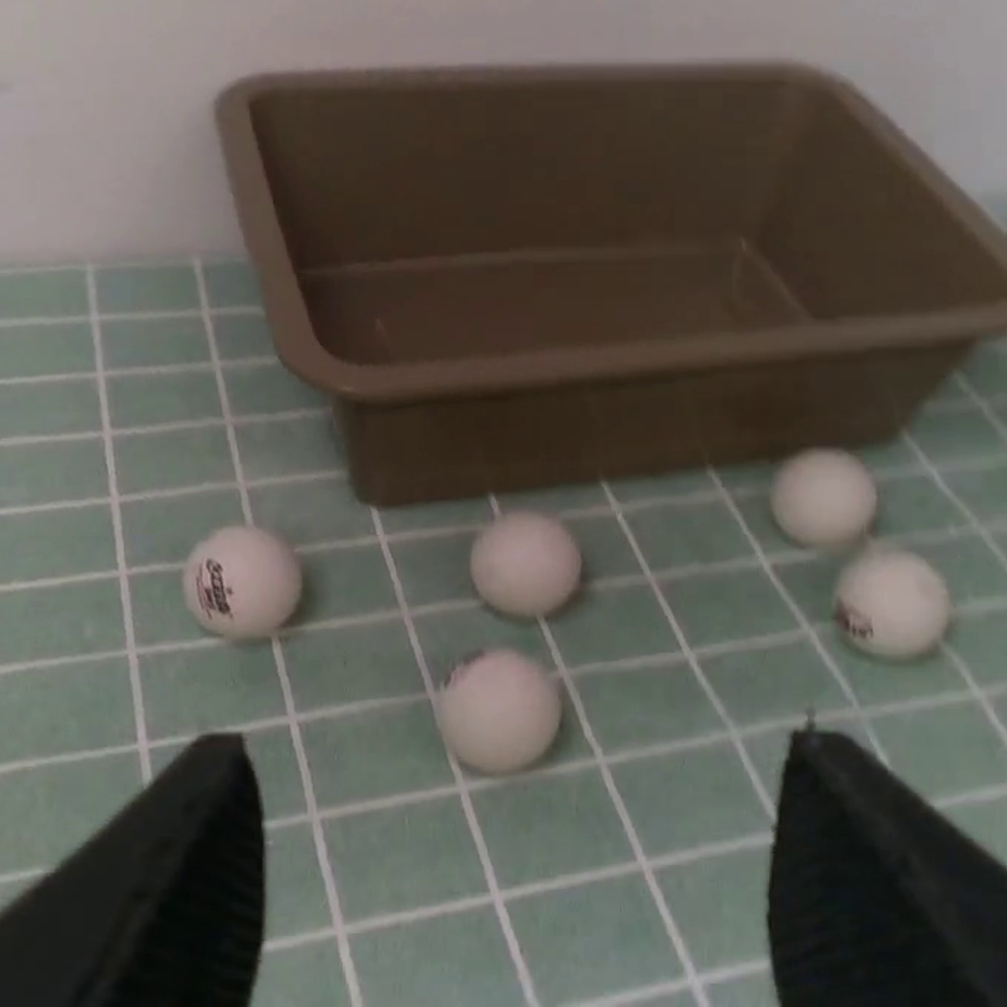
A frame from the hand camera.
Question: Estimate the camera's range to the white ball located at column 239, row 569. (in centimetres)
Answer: Around 44.0 centimetres.

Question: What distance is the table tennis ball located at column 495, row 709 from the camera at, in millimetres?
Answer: 410 millimetres.

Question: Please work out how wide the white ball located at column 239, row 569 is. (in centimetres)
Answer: Somewhere near 3.9 centimetres.

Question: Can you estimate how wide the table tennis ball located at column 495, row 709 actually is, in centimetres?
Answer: Approximately 3.8 centimetres.

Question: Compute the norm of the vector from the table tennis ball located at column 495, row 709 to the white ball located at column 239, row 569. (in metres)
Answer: I'd say 0.099 metres.

